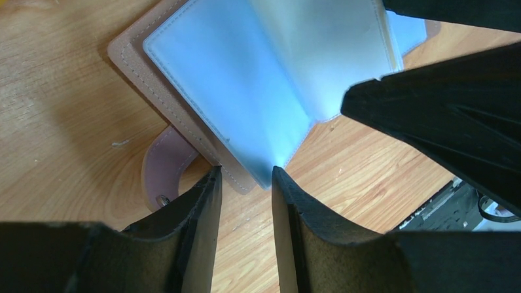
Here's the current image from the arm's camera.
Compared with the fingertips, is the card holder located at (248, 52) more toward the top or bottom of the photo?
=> top
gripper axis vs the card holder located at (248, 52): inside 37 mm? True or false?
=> false
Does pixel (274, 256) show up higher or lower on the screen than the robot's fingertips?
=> lower
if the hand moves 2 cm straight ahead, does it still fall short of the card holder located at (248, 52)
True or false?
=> true
